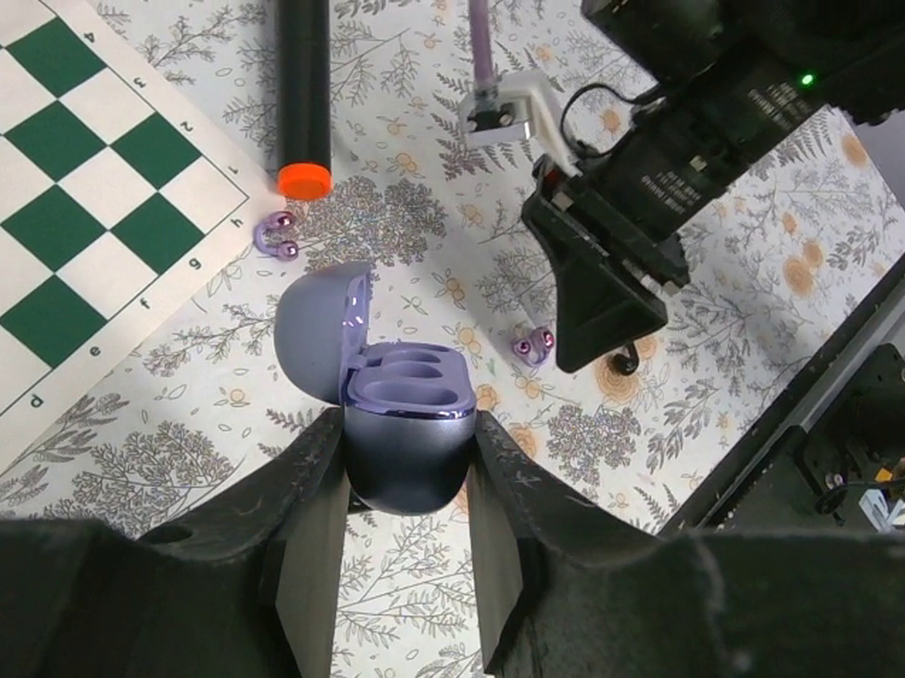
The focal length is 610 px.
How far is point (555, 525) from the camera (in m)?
0.08
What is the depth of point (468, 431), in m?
0.12
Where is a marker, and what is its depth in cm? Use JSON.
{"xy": [305, 183], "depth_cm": 37.0}
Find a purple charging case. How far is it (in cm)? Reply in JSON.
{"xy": [397, 383], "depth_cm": 12.6}
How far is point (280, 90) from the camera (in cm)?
38.1
